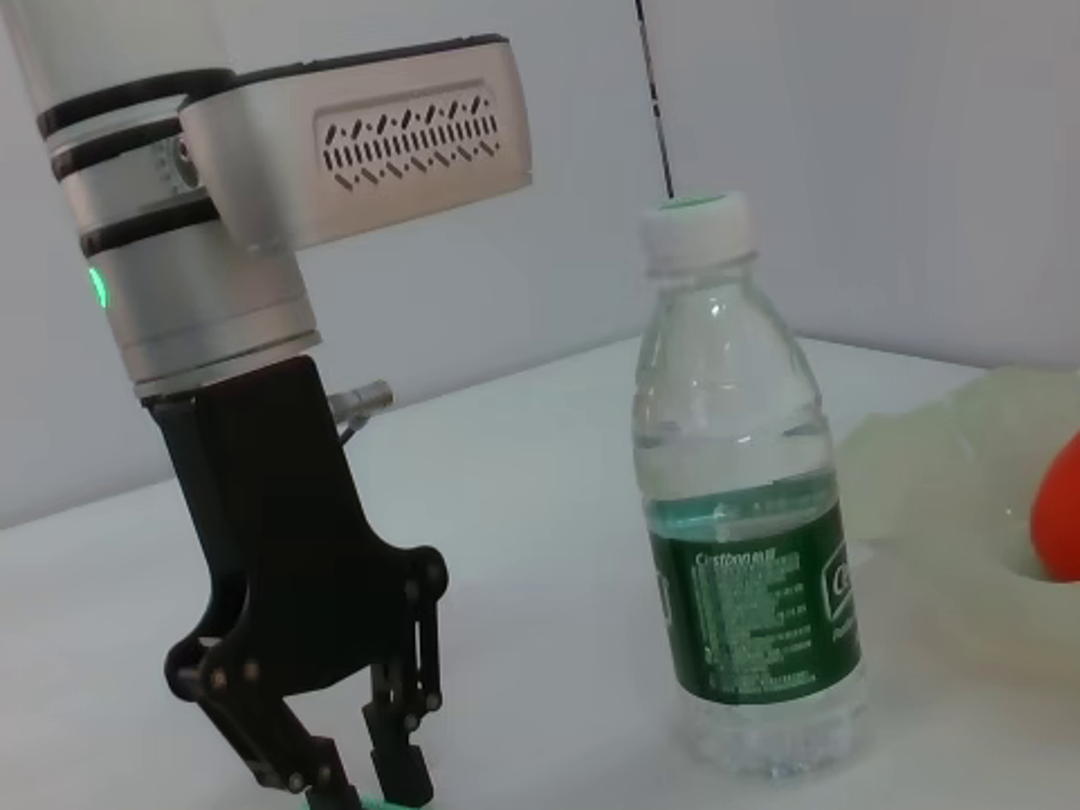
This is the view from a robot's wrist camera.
Taking its longest dimension, the bottle at (x=733, y=434) measures about 17.5 cm.
The physical width of the bottle at (x=733, y=434) comes out to 5.7 cm.
The bottle at (x=733, y=434) sits 39.2 cm from the camera.
